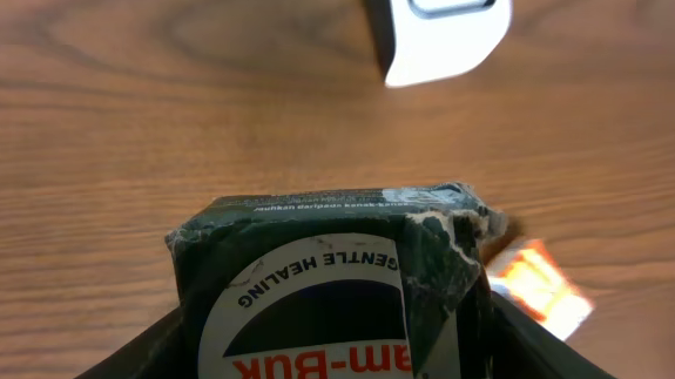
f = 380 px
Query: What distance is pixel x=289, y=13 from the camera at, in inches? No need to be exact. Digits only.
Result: 12
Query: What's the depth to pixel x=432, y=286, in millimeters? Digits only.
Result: 70
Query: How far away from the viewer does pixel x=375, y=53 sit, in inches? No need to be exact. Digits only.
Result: 12
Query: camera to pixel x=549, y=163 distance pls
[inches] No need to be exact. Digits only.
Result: 13
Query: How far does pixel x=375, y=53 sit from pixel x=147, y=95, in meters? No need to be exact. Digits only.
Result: 0.18
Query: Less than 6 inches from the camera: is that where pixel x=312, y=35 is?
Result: No.
